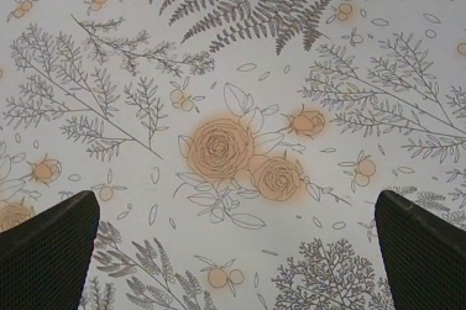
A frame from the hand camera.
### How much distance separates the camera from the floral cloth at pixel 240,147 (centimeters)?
Roughly 30.0 centimeters.

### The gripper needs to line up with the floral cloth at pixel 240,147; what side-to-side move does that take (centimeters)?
Right: 0.1 centimeters.

